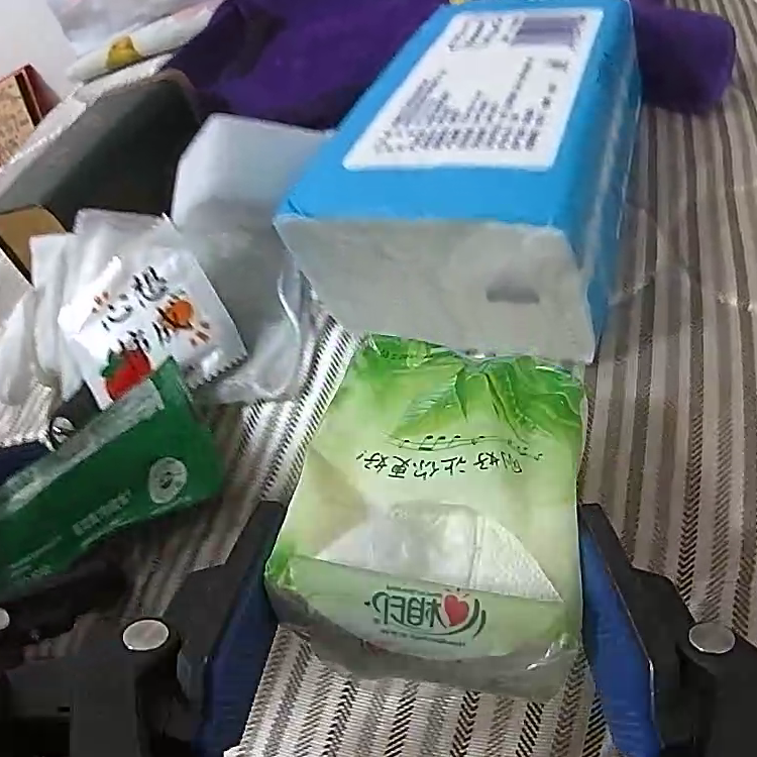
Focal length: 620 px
[INFO] grip width for the light green tissue pack at (438, 490): 5.0 centimetres
[INFO] the blue tissue pack at (478, 146) depth (from camera): 16.6 centimetres
[INFO] depth to the light green tissue pack at (438, 490): 10.8 centimetres
[INFO] the blue tissue pack at (478, 146) → the light green tissue pack at (438, 490) length: 10.1 centimetres
